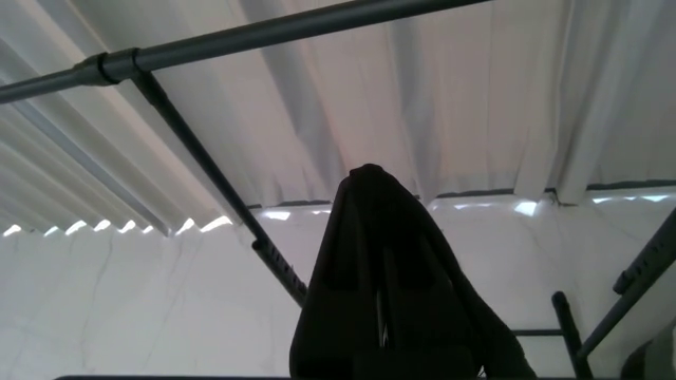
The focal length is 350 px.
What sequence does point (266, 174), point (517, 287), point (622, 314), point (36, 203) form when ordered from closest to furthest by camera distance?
point (622, 314)
point (517, 287)
point (266, 174)
point (36, 203)

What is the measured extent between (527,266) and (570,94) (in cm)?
60.7

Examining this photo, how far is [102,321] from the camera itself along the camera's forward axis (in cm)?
155.8

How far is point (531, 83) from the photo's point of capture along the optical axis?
1.11m

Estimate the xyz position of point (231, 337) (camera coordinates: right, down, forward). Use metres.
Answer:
(-0.414, 0.578, 1.356)

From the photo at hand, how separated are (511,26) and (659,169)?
2.740 feet

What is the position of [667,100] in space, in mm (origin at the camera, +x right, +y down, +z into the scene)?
(1026, -284, 1056)

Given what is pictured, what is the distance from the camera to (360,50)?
3.598ft

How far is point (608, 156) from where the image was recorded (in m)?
1.24

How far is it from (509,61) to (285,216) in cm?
114.6

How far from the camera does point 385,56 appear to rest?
3.615 feet

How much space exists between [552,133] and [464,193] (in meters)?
0.42

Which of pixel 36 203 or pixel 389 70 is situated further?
pixel 36 203

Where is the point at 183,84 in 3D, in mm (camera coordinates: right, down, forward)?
(-561, -394, 1252)

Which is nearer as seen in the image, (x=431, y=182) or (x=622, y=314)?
(x=622, y=314)

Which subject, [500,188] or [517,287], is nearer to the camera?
[517,287]

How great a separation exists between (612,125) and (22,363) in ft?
8.20

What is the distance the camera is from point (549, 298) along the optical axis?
115.7 cm

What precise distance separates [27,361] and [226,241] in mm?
1001

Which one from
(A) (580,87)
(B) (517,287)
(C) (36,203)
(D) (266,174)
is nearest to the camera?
(A) (580,87)

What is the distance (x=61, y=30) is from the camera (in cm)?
102.2

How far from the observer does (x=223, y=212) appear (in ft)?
5.57

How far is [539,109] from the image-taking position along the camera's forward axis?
3.790 ft
